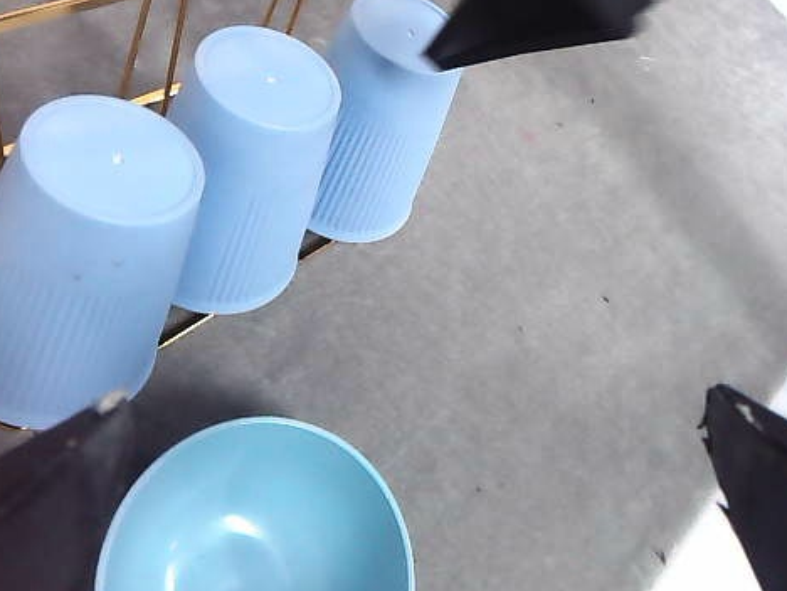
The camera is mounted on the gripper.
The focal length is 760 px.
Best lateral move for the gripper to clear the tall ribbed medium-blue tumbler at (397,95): right.
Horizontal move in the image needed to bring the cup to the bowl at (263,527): right.
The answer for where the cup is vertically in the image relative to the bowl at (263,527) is up.
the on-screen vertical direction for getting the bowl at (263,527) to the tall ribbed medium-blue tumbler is up
